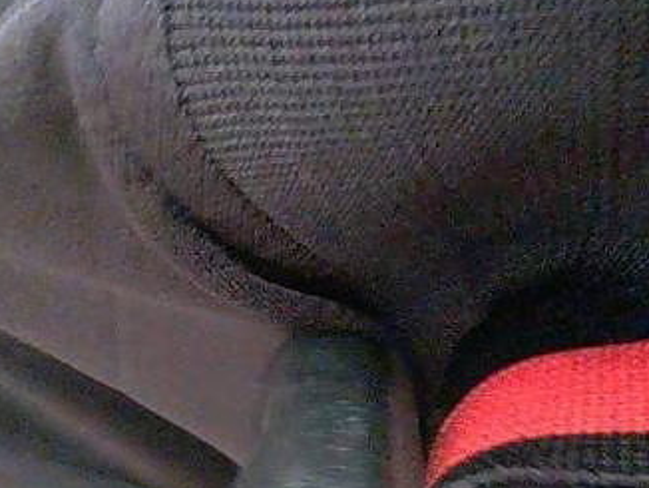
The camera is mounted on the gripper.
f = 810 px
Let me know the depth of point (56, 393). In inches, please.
5.5 inches
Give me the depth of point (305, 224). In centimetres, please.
7.2 centimetres
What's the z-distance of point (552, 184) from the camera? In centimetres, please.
6.5 centimetres
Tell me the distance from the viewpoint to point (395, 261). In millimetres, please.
75 millimetres
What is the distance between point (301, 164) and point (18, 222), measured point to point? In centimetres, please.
4.7 centimetres
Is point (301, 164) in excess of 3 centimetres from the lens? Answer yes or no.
yes
